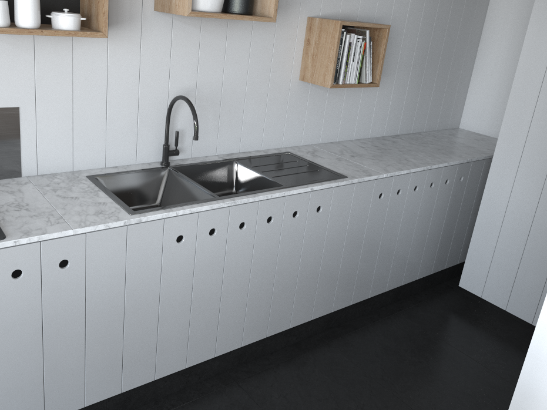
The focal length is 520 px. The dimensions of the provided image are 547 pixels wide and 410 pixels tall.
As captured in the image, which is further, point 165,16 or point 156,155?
point 156,155

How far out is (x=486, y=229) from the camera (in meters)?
3.19

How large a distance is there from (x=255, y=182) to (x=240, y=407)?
102 cm

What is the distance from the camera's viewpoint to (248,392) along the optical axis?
241cm

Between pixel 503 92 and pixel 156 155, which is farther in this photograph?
pixel 503 92

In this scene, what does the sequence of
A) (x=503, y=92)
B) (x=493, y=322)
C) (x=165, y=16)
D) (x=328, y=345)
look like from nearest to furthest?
(x=165, y=16), (x=328, y=345), (x=493, y=322), (x=503, y=92)

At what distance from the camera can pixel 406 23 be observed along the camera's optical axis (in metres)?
3.31

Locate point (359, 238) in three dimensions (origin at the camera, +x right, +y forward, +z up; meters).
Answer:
(0.45, 2.81, -0.17)

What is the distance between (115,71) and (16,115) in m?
0.45

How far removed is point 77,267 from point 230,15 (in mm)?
1187

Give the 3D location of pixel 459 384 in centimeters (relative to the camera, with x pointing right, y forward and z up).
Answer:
(91, 267, -88)

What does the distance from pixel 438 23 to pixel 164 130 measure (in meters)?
2.13

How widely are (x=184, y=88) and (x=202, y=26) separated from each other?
0.31 metres

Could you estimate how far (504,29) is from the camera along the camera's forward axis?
376 centimetres

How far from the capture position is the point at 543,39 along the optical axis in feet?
9.08

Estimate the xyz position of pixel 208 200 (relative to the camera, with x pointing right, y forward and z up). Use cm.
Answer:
(-27, 210, 2)

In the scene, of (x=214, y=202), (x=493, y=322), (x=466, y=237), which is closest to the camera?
(x=214, y=202)

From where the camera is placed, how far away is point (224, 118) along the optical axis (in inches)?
105

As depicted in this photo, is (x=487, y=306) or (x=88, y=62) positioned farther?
(x=487, y=306)

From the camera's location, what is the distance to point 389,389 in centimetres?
256

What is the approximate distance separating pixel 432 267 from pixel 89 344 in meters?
2.28

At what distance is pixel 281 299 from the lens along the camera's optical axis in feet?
8.45

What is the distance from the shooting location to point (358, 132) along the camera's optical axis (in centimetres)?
339
